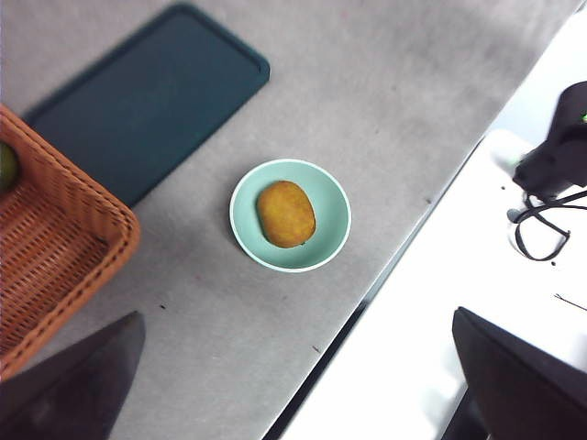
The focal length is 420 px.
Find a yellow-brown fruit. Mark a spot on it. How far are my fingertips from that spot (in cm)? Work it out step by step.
Where the fingertips would meet: pixel (303, 320), depth: about 12.3 cm
Yellow-brown fruit: pixel (285, 214), depth: about 42.8 cm
Forward = object depth - fingertip depth = 42.8 - 12.3 = 30.5 cm
Right of the fingertips: about -1.6 cm
Down from the fingertips: about -3.6 cm
Straight-line distance = sqrt(forward^2 + right^2 + down^2) = sqrt(30.5^2 + (-1.6)^2 + (-3.6)^2) = 30.8 cm
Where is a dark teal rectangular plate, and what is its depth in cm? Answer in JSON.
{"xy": [147, 96], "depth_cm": 49.7}
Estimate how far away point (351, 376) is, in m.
0.41
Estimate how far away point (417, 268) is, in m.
0.47
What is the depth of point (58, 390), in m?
0.09
